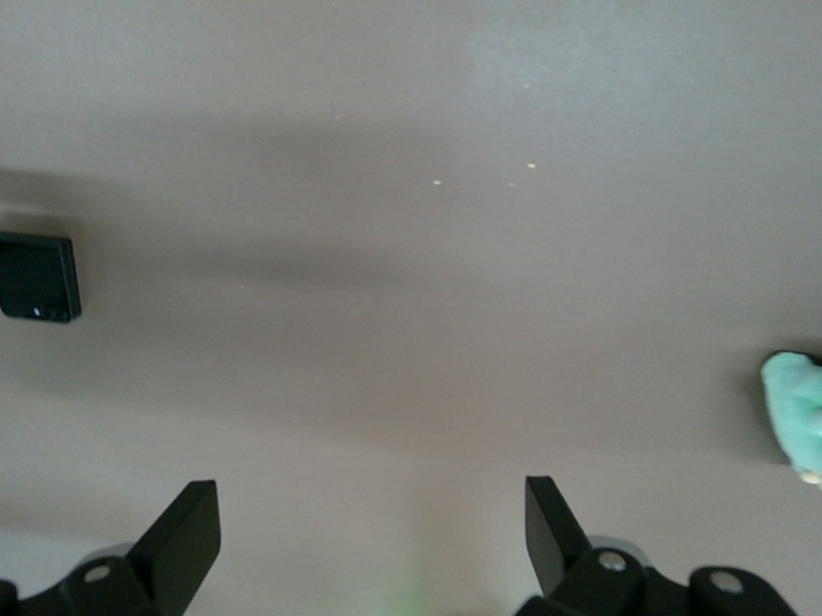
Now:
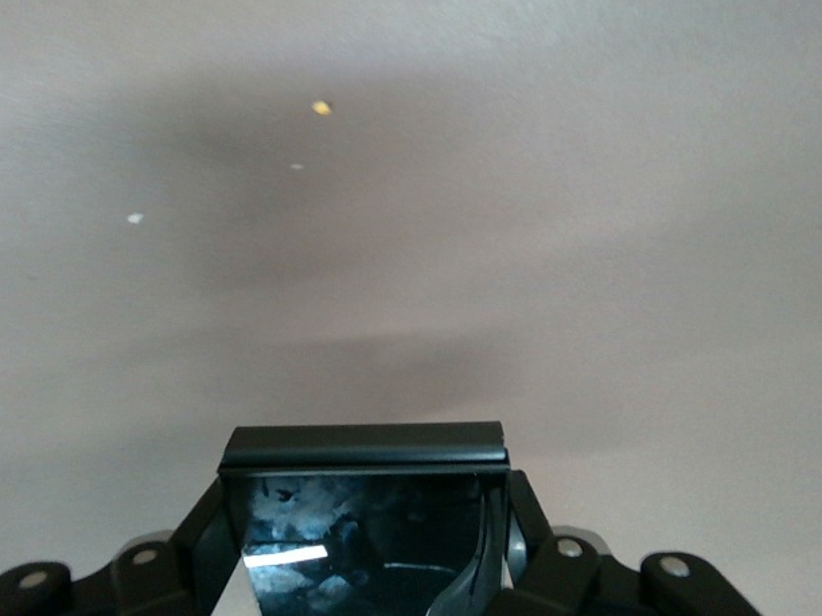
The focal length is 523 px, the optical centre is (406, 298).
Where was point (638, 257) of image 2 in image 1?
[640, 266]
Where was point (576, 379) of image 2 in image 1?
[596, 315]
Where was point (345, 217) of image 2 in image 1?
[528, 209]
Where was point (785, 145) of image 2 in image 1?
[710, 238]
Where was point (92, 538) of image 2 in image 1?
[332, 326]
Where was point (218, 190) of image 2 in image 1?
[483, 181]
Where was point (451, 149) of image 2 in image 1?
[581, 196]
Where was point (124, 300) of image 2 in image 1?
[419, 213]
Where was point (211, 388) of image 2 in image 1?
[435, 265]
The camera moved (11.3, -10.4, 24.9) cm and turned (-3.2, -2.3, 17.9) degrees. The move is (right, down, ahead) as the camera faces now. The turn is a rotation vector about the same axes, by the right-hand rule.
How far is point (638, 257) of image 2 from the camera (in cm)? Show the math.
In image 1: (640, 266)
Lens distortion: small
Without the rotation = (640, 266) rotated by (3.2, 2.3, -17.9) degrees = (641, 160)
Shift in y = 160 - 257 = -97 px
Pixels from centre = 160 - 298 = -138 px
Depth = (focal length · move down - pixels from centre · move ahead) / shift = (523 · (-10.4) - (-138) · 24.9) / (-97) = (-5439.2 - (-3436.2)) / (-97) = -2003 / (-97) = 20.6 cm
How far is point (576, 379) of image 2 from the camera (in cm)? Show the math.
In image 1: (596, 315)
Lens distortion: small
Without the rotation = (596, 315) rotated by (3.2, 2.3, -17.9) degrees = (612, 223)
Shift in y = 223 - 379 = -156 px
Pixels from centre = 223 - 298 = -75 px
Depth = (focal length · move down - pixels from centre · move ahead) / shift = (523 · (-10.4) - (-75) · 24.9) / (-156) = (-5439.2 - (-1867.5)) / (-156) = -3571.7 / (-156) = 22.9 cm
